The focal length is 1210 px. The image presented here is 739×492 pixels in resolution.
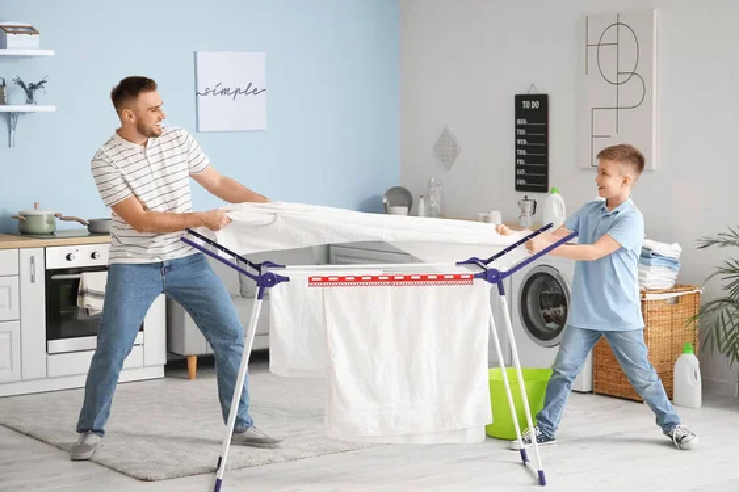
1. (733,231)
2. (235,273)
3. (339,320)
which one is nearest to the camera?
(339,320)

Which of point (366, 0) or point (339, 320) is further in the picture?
point (366, 0)

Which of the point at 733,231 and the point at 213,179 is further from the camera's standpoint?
the point at 733,231

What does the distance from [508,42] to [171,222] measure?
132 inches

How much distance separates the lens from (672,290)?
233 inches

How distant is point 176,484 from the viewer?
4360 millimetres

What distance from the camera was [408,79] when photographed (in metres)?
7.95

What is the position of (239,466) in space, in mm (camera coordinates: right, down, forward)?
(-491, 833, 4570)

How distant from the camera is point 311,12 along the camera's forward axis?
24.9 feet

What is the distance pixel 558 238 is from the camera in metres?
4.68

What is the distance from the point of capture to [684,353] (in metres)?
5.67

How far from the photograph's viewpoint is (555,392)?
4.91 meters

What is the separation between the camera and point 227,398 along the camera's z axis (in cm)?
479

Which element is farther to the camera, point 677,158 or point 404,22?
point 404,22

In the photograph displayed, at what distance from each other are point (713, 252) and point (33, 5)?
378 centimetres

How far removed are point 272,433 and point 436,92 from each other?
325 centimetres

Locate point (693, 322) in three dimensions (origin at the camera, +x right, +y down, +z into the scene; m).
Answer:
(1.61, 0.38, 5.99)

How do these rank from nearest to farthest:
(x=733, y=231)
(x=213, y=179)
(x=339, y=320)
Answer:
(x=339, y=320) → (x=213, y=179) → (x=733, y=231)

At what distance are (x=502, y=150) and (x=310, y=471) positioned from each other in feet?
10.7

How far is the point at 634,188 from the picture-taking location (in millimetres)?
6399

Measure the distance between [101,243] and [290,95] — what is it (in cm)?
182

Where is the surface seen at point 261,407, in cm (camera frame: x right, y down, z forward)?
(-51, 76, 570)

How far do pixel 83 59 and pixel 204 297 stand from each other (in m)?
2.52
